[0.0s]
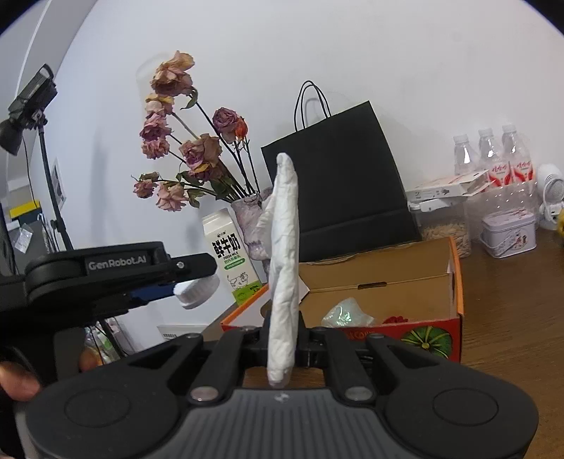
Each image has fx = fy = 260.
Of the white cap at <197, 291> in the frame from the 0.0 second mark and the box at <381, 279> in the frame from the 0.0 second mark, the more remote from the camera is the box.
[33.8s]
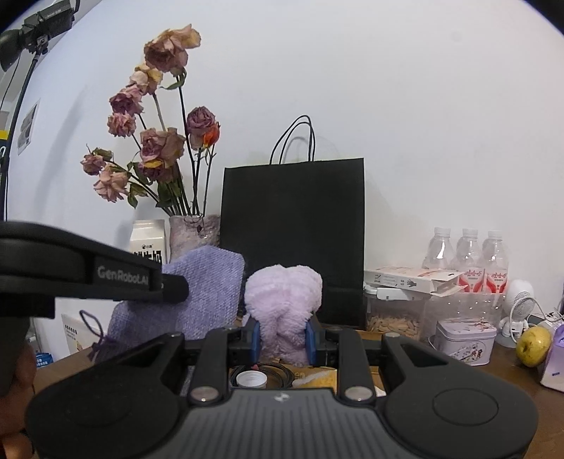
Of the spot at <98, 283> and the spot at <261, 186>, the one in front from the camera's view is the spot at <98, 283>.
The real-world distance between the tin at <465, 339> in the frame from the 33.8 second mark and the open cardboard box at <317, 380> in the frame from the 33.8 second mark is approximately 28.0 cm.
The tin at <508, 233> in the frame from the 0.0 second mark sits 32.4 cm from the camera.
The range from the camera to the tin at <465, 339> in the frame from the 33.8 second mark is 32.3 cm.
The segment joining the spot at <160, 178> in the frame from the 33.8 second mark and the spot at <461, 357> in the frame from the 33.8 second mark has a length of 58.1 cm.
